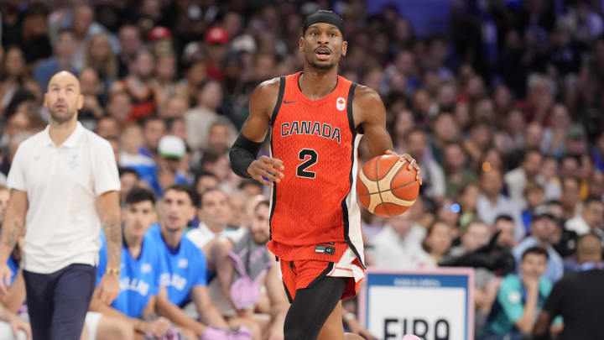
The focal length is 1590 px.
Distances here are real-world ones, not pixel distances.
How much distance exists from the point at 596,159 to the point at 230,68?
5979 mm

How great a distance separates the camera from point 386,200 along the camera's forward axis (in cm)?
855

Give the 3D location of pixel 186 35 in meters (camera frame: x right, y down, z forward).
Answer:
(-1.56, -1.81, 21.51)

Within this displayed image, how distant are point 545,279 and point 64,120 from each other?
729 cm

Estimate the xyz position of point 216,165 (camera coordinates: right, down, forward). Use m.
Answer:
(-0.93, -0.05, 17.21)

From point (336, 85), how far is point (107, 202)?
5.96ft

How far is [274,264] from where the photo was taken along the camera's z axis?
46.4 ft

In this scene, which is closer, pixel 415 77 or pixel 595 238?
pixel 595 238

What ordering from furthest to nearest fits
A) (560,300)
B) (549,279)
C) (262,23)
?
(262,23) > (549,279) > (560,300)

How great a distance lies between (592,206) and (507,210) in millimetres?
1344

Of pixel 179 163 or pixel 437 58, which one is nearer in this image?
pixel 179 163

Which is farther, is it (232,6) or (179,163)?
(232,6)

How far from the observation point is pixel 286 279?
885cm

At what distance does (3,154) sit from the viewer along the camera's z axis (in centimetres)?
1498

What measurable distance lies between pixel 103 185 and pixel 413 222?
8042 mm

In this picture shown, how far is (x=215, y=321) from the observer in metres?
13.2

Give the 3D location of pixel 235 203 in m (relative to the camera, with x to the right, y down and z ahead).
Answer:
(-0.67, 0.34, 15.95)

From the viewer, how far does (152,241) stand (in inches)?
523

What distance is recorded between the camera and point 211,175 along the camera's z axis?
52.9 feet

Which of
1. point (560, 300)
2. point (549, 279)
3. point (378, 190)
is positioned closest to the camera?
point (378, 190)

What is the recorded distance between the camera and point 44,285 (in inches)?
380

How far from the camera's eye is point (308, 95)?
878 cm

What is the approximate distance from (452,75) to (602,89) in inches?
95.4
